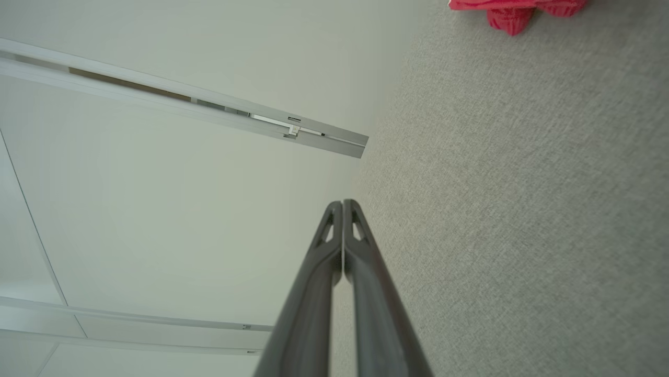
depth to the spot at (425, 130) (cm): 26.2
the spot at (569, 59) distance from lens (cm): 14.0
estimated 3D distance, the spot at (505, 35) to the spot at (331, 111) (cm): 56.0
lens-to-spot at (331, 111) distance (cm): 72.4
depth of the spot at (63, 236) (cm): 85.9
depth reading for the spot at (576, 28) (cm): 13.9
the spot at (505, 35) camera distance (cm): 18.8
